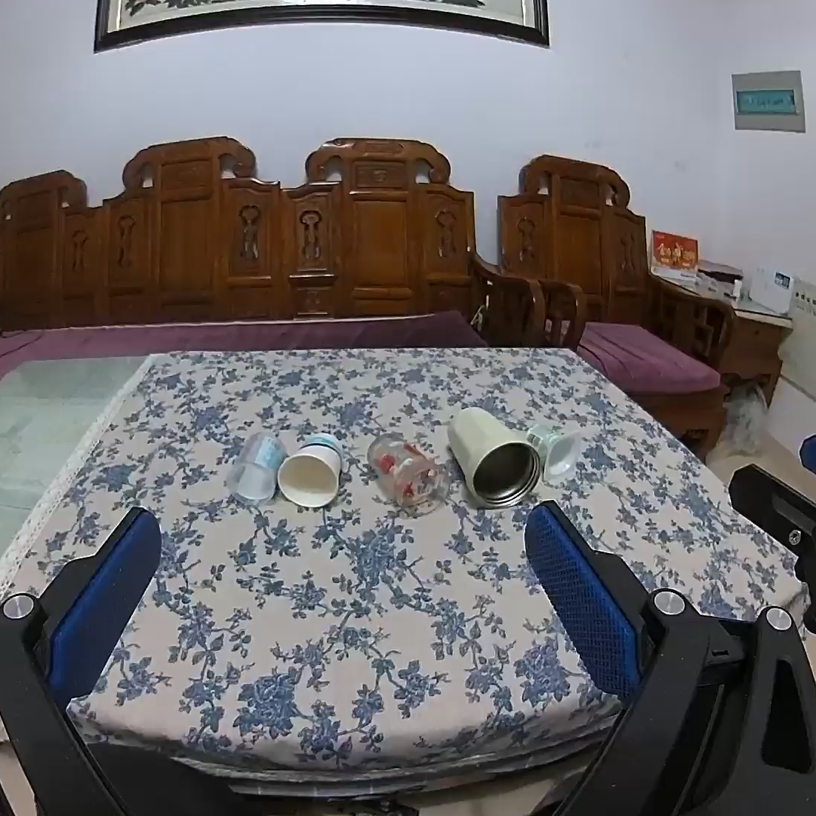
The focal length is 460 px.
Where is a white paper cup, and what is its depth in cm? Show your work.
Location: (309, 477)
Endpoints: (281, 465), (339, 474)
Size in pixels = sqrt((339 - 281)^2 + (474 - 465)^2) = 59 px
Physical size ≈ 6.7 cm
Depth = focal length * physical size / size in pixels = 460 * 6.7 / 59 = 52.2 cm
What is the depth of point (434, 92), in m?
1.427
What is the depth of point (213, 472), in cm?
58.2
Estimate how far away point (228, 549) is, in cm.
45.5
